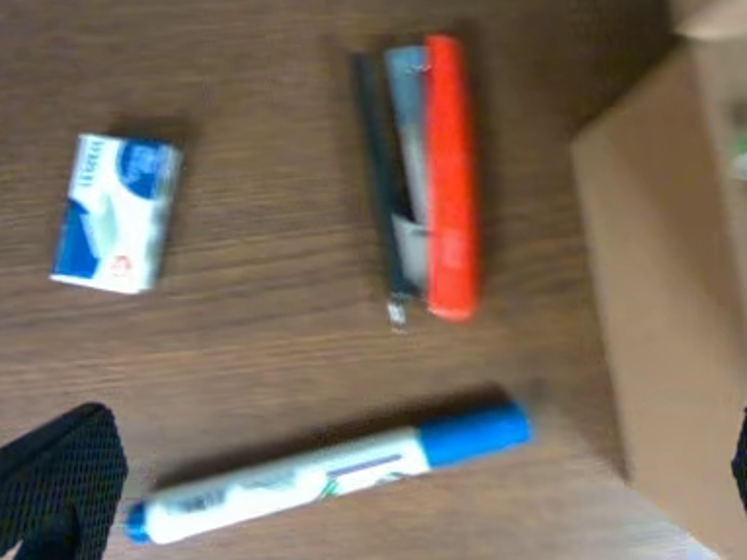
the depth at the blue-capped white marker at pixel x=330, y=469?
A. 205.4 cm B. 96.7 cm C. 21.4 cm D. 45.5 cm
C
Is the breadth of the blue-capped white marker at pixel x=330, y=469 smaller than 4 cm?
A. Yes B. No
A
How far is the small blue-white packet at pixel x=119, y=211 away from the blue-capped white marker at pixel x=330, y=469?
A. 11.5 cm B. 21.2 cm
A
